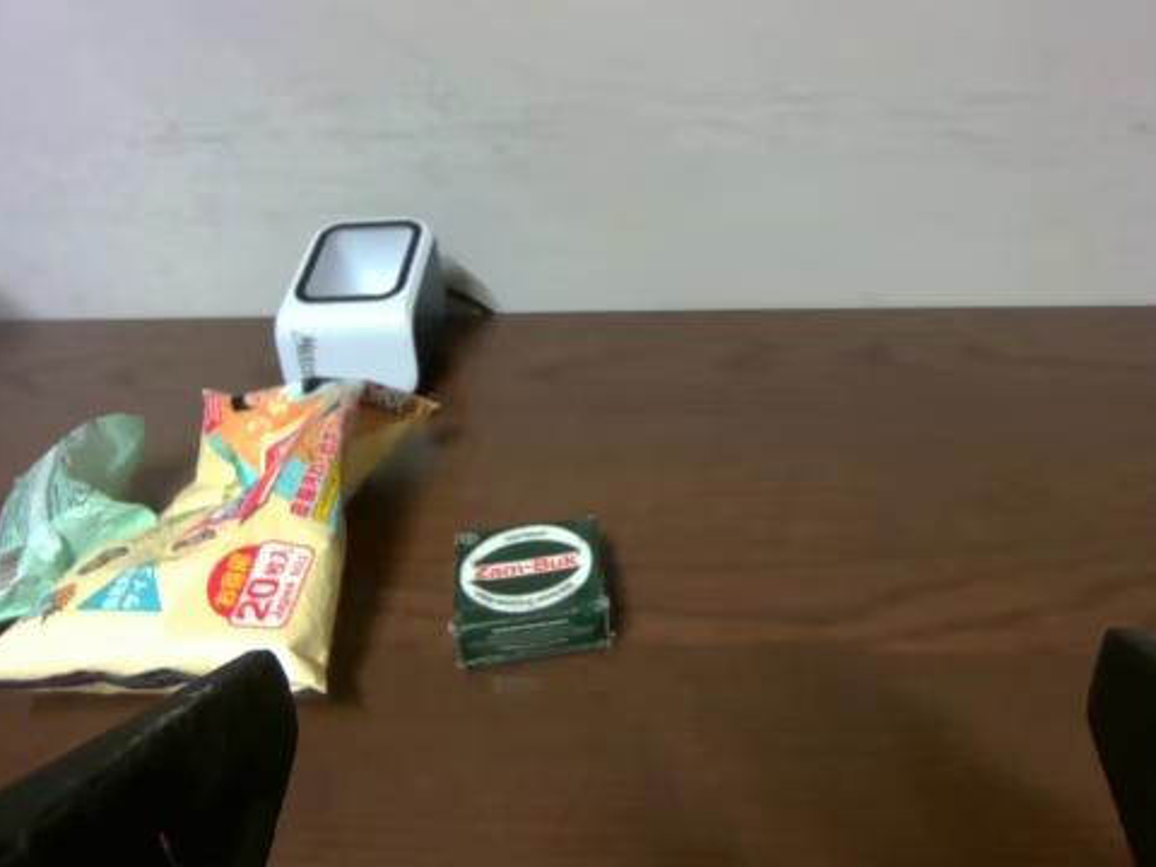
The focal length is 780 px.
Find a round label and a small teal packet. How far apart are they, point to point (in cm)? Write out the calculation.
Round label: pixel (526, 569), depth ≈ 32.6 cm
Small teal packet: pixel (66, 516), depth ≈ 34.5 cm
Offset across the image ≈ 21.0 cm
Depth offset = 34.5 − 32.6 = 1.9 cm
Distance = √(offset across the image² + depth offset²) = √(21.0² + 1.9²) = 21.1 cm
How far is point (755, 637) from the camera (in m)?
0.321
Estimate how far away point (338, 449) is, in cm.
35.0
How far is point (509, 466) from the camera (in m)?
0.439
